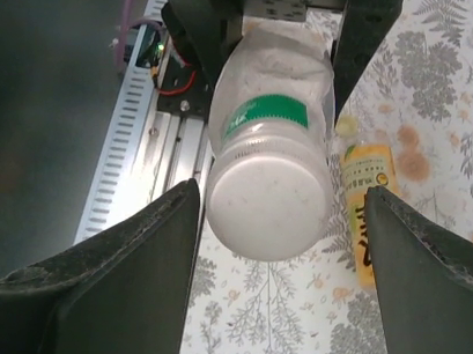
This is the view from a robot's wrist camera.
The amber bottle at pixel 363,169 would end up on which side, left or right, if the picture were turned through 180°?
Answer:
left
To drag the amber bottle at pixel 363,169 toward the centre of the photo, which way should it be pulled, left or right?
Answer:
left
